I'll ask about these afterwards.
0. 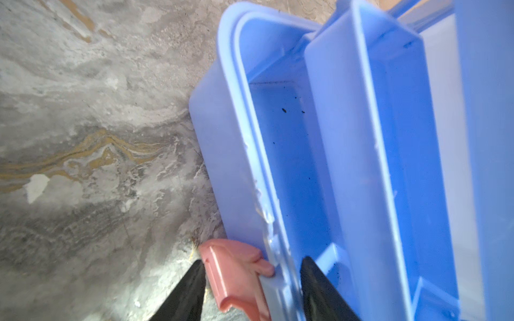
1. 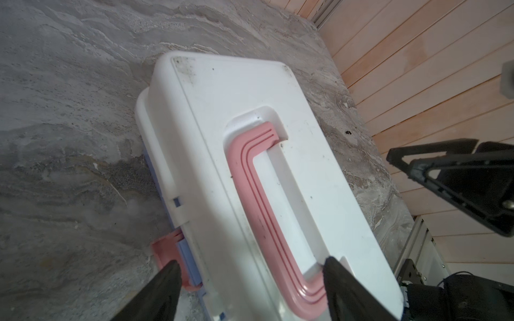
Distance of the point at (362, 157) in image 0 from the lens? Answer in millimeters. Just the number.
81
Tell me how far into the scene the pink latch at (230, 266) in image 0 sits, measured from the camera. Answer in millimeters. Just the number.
120
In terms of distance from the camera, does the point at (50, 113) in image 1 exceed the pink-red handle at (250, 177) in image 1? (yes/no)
yes
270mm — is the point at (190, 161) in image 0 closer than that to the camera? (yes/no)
yes
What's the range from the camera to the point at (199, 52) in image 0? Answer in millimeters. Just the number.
144
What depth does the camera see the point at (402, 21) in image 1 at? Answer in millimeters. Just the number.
526
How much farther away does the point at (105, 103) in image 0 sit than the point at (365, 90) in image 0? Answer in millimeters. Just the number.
33
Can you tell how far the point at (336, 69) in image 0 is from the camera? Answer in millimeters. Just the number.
79
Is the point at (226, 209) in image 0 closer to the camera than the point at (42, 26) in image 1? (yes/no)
yes
